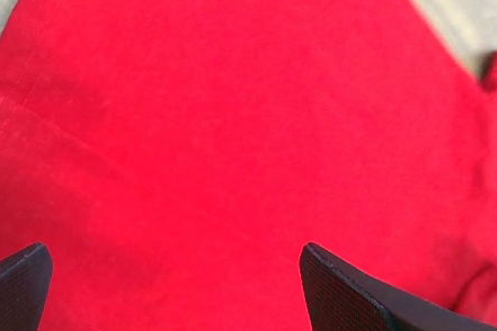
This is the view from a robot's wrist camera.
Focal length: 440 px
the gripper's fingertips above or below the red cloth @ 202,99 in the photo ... Below.
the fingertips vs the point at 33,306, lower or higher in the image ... Higher.
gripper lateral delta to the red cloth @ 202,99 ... 0.013 meters right.
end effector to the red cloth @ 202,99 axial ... 0.119 meters.
